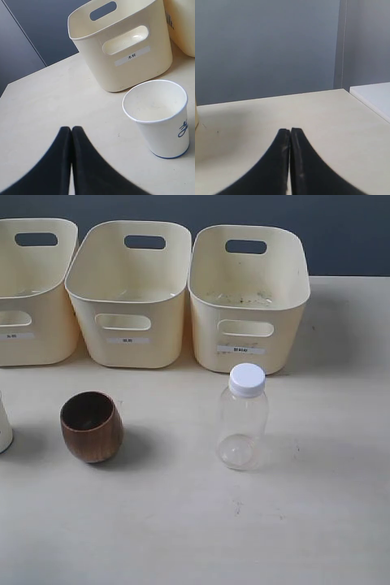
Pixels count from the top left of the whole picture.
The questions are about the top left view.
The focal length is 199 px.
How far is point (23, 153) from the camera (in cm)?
44.7
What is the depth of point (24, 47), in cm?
108.1
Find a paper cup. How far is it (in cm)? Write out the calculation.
Pixel: (158, 116)
Edges: (142, 83), (187, 149)
Apparent size = √((187 - 142)² + (149 - 83)²) = 80 px
Physical size ≈ 10.9 cm
Depth = focal length · physical size / apparent size = 199 · 10.9 / 80 = 27.1 cm
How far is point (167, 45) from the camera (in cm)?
40.3
